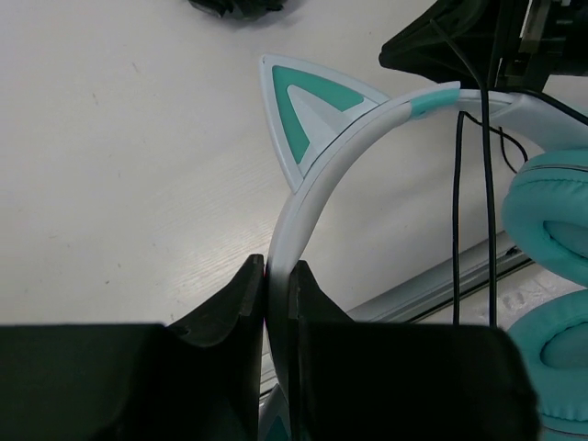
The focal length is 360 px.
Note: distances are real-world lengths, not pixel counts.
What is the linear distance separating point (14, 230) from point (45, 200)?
0.056 metres

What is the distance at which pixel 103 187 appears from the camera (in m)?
0.438

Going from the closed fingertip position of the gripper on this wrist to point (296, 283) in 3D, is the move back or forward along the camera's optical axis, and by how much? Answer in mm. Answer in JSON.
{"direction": "back", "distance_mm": 39}

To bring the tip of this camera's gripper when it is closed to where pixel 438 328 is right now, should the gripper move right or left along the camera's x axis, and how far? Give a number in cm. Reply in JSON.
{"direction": "right", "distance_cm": 2.0}

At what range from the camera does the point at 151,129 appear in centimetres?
43.4

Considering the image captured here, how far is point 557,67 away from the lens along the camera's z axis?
0.173 meters

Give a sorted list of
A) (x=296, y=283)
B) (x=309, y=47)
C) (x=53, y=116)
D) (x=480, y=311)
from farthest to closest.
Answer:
(x=53, y=116), (x=309, y=47), (x=480, y=311), (x=296, y=283)

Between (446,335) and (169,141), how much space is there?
443 mm

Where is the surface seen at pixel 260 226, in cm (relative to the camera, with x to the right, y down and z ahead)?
(-3.8, 0.3, 41.4)

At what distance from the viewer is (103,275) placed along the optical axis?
0.434 meters

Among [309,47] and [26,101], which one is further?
[26,101]

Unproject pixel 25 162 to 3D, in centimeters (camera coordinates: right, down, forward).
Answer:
(-34.0, -7.8, 45.2)

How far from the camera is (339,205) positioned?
0.405 m

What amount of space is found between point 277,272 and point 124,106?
408 mm

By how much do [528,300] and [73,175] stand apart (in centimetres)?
54.0

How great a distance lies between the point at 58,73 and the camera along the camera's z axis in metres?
0.452

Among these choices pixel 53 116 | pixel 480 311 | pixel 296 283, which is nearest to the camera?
pixel 296 283

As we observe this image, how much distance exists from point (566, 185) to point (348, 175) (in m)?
0.262

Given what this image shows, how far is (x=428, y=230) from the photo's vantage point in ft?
1.288

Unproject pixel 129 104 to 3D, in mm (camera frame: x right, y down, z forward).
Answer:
(-202, -146, 439)

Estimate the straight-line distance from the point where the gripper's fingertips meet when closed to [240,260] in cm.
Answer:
27.3

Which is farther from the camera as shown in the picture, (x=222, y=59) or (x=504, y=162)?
(x=222, y=59)

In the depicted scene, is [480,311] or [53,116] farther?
[53,116]

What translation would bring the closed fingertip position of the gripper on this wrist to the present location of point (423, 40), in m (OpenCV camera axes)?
(0.084, -0.127, 0.066)

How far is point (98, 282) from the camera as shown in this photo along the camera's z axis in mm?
434

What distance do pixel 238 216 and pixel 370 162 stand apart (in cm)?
16.2

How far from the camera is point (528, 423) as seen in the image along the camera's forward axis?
31 mm
